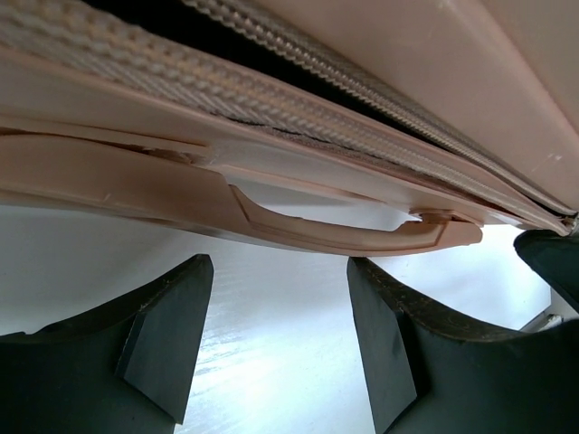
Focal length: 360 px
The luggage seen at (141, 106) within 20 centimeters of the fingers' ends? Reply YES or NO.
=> YES.
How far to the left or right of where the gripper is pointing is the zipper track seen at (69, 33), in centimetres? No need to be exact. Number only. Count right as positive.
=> -2
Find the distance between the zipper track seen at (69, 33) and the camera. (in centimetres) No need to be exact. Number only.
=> 4
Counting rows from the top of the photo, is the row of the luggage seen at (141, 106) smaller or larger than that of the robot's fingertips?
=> Smaller.
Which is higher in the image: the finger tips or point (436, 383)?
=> The finger tips.
